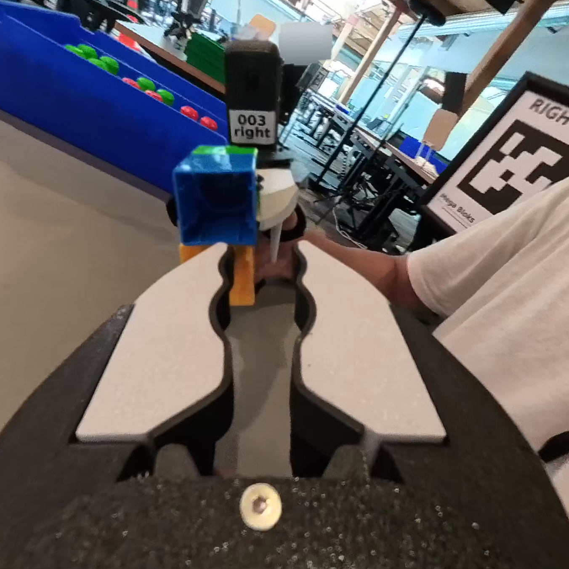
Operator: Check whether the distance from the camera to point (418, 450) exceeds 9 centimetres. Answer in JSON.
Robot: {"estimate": false}
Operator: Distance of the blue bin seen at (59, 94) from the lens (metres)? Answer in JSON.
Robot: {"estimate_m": 0.359}
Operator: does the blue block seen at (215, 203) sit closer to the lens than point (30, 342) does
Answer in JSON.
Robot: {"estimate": true}
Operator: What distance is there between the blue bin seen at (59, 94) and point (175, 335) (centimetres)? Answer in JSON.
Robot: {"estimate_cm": 42.5}
